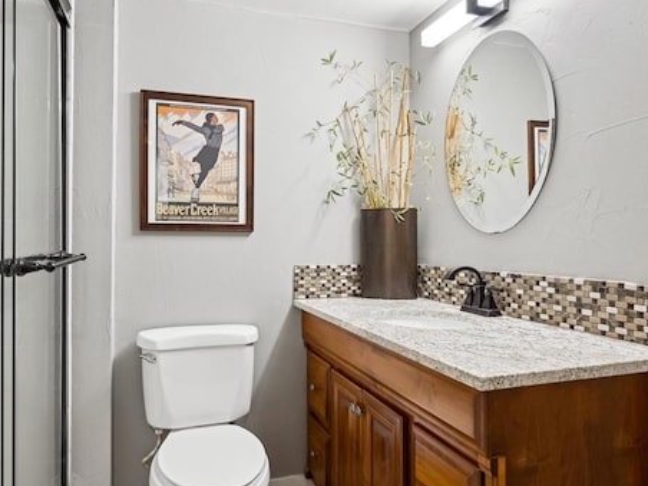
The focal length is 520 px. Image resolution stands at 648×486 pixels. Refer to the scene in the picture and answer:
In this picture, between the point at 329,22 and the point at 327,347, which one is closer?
the point at 327,347

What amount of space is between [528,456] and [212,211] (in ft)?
5.21

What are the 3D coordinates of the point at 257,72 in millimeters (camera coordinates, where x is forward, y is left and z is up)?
(2367, 311, 794)

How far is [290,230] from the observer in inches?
95.7

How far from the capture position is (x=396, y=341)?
1454 mm

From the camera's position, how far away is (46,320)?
1.75m

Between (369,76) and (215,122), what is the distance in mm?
818

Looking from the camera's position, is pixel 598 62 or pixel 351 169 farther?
pixel 351 169

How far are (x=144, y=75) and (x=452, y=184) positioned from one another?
1417mm

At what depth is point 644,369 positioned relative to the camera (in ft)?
4.10

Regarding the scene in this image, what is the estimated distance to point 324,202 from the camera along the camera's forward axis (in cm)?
248

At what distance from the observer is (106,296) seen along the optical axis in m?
2.07

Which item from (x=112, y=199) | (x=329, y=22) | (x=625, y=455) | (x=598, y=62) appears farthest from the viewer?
(x=329, y=22)

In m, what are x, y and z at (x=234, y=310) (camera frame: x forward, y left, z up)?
(2.34, 0.41, -0.30)

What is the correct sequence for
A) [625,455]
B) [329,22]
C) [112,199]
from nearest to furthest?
1. [625,455]
2. [112,199]
3. [329,22]

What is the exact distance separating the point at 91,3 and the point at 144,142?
1.92 feet

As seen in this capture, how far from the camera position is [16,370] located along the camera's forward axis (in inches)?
55.5

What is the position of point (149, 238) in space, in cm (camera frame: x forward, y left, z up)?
(222, 76, 2)

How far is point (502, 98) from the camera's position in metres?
1.94

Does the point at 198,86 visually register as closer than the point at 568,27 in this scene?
No

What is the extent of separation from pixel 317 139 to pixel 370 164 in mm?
284

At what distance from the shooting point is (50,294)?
1.81 meters

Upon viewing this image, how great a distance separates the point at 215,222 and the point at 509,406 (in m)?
1.51
